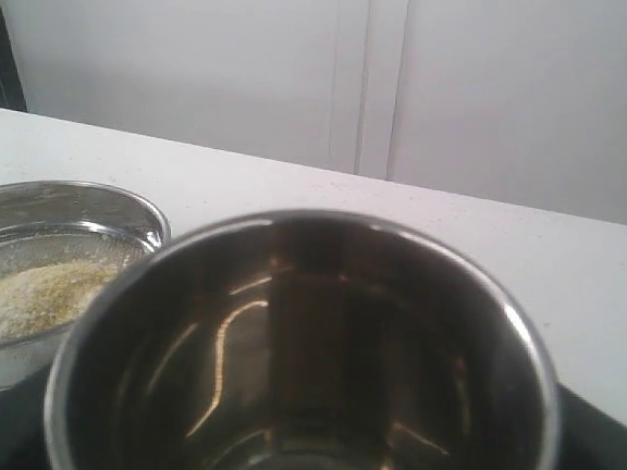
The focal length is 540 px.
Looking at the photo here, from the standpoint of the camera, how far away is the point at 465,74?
100.3 centimetres

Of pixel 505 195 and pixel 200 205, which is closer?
pixel 200 205

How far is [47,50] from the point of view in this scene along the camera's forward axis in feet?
4.053

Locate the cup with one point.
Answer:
(308, 350)

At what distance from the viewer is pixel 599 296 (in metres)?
0.452

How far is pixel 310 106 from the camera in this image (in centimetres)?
115.8

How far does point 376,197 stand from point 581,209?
0.628 m

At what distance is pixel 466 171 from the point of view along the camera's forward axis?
1102 millimetres

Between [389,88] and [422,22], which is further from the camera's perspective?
[389,88]

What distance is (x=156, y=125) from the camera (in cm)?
127.8

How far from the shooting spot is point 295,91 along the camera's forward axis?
114.9 cm

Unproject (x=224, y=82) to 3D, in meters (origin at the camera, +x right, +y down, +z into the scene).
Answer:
(-0.196, -0.338, 1.175)

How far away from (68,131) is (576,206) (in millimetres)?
889

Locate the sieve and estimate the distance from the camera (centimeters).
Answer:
[61, 203], 50.0 centimeters

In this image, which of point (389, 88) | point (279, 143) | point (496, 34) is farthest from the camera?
point (279, 143)

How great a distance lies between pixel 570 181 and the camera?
1008 mm

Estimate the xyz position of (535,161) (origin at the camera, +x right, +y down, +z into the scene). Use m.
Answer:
(0.417, -0.139, 1.021)

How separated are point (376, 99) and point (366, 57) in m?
0.089

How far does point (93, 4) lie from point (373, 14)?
607 mm
